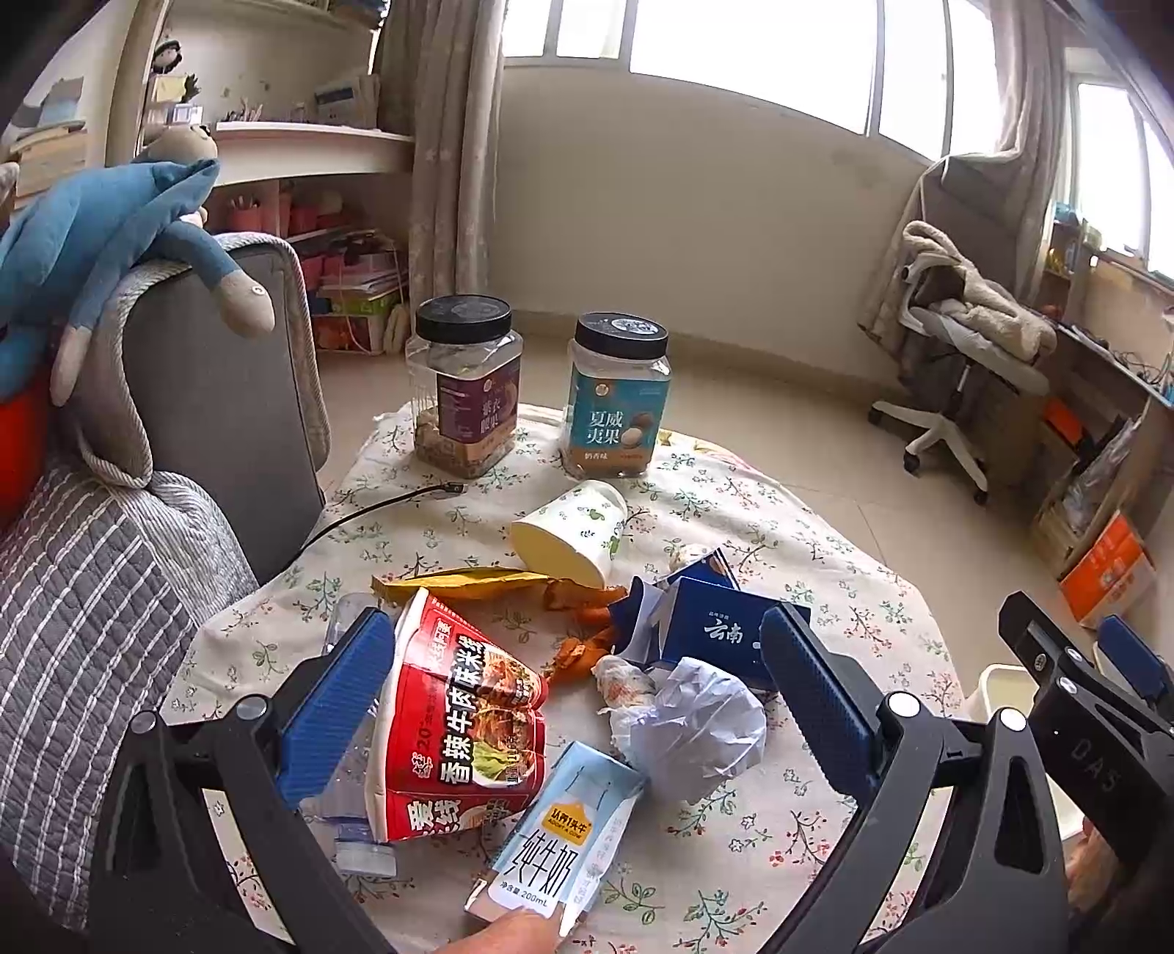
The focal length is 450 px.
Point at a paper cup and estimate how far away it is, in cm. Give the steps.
Location: (569, 538)
Opposite edges: (526, 516), (619, 540)
Span in pixels = √((619 − 526)² + (540 − 516)²) = 96 px
True span ≈ 7.6 cm
Depth = focal length × true span / span in pixels = 450 × 7.6 / 96 = 35.6 cm
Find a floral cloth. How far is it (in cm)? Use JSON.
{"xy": [723, 846], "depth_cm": 20.0}
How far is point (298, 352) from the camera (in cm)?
38.6
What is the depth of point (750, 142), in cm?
112.4
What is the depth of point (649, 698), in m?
0.264
